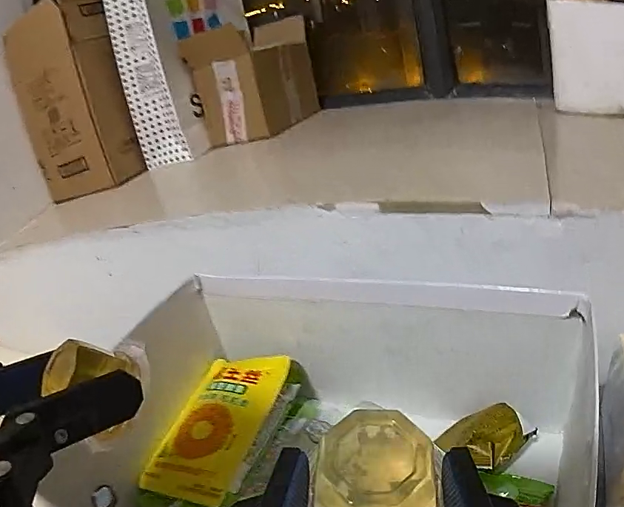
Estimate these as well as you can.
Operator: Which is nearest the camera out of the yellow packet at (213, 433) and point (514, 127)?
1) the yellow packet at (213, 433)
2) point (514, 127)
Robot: 1
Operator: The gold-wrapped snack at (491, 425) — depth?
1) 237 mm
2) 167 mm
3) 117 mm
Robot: 1
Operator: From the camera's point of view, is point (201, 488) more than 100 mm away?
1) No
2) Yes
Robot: 2
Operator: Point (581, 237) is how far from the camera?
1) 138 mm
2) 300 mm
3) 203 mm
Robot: 2
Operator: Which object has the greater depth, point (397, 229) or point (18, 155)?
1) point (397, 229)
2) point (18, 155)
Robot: 2
